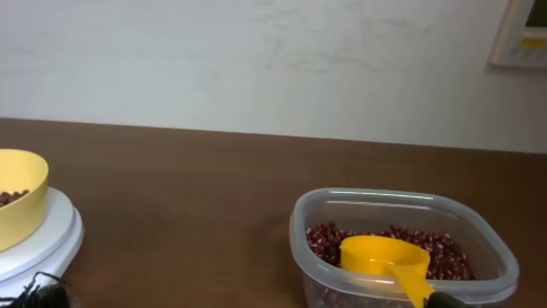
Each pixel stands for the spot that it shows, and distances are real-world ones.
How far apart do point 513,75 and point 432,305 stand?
0.614 m

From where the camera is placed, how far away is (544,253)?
1.309 feet

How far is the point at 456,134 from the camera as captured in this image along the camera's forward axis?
2.067 feet

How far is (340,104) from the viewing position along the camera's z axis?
607mm

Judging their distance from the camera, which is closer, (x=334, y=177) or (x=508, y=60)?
(x=334, y=177)

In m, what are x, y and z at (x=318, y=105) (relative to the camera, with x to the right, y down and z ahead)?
(0.072, -0.078, 0.608)

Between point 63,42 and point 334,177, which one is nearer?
point 334,177

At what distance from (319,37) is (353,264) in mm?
386

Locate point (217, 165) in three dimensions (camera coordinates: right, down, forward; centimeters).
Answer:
(-8.0, 1.6, 51.6)

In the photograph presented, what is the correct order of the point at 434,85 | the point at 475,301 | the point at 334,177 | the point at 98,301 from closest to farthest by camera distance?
the point at 475,301
the point at 98,301
the point at 334,177
the point at 434,85

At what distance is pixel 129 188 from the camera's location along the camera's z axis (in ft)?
1.455

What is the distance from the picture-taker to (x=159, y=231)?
1.230 ft

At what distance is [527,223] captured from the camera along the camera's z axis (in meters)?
0.446

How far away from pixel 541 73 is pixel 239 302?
0.575m

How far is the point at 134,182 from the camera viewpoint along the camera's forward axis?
458 millimetres

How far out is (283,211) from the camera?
0.426 meters

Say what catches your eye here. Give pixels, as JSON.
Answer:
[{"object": "scoop", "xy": [382, 256]}]

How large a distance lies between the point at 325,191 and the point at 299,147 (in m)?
0.259
